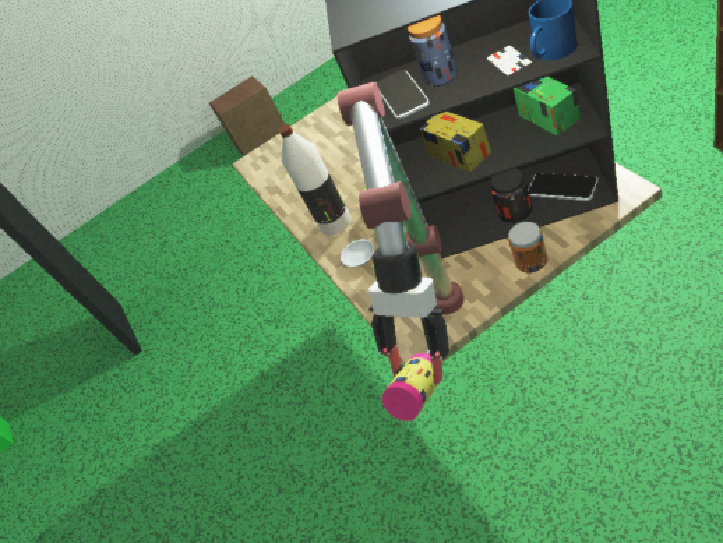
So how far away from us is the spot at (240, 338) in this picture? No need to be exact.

About 2.9 m

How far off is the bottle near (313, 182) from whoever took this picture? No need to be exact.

About 1.7 m

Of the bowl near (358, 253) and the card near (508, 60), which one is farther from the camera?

The bowl

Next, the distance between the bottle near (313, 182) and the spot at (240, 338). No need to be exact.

About 1.3 m

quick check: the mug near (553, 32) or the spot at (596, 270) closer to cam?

The mug near (553, 32)

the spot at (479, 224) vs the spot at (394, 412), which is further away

The spot at (479, 224)

